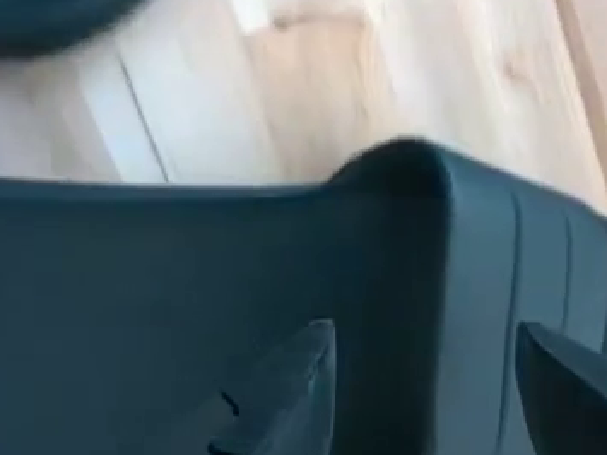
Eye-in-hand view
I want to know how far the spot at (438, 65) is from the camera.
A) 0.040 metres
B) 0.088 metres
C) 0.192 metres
C

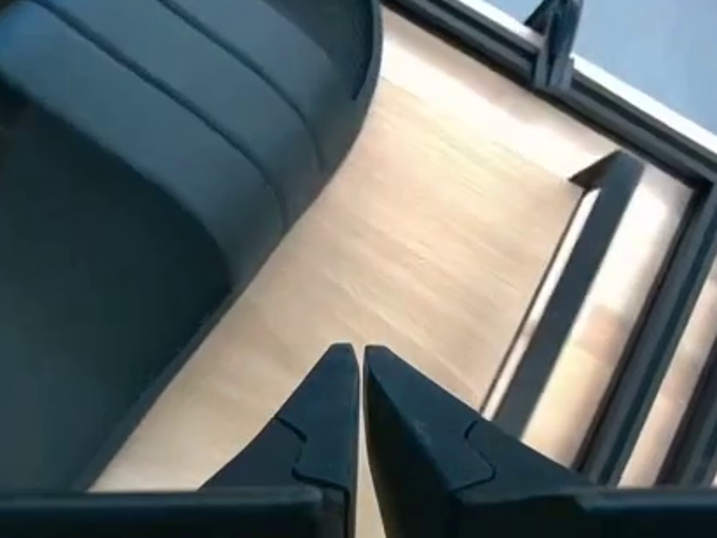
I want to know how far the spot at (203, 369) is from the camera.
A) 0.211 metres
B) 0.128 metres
A

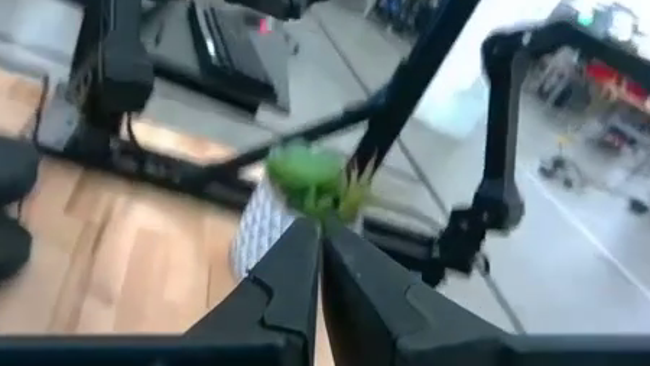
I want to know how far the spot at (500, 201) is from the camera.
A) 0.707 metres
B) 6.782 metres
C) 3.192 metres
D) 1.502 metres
A

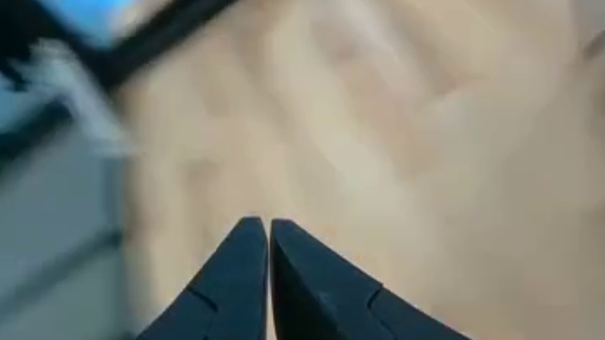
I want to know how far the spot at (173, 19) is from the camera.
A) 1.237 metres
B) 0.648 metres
B

